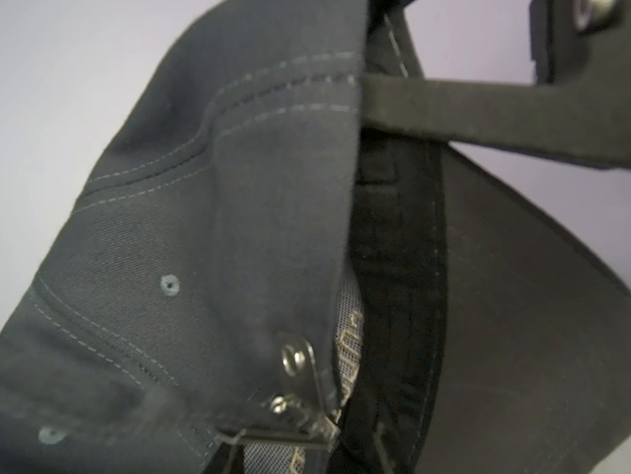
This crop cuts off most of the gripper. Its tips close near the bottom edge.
Depth-wise, along the approach, the dark grey baseball cap lies in front of the fingers by 1.4 inches.
For the TCP to aim directly at the dark grey baseball cap, the required in-plane correction is 1.8 inches to the left and 1.1 inches up.
